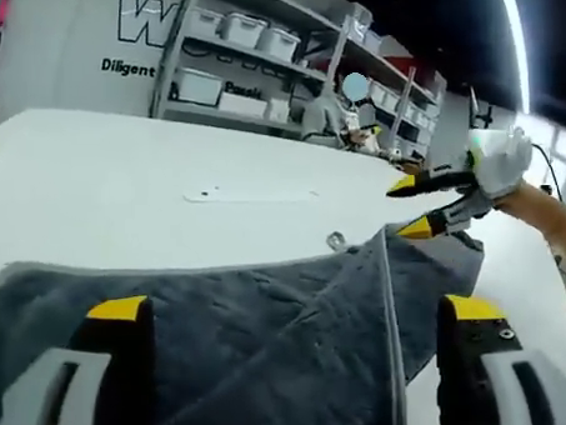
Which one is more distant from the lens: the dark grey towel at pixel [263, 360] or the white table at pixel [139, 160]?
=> The white table is further.
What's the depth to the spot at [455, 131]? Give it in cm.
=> Its depth is about 466.0 centimeters.
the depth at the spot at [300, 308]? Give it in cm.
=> The depth is 20.0 centimeters.
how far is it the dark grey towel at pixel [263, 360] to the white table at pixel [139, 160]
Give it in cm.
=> It comes to 39.9 centimeters.
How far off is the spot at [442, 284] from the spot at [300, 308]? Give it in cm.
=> roughly 20.7 centimeters
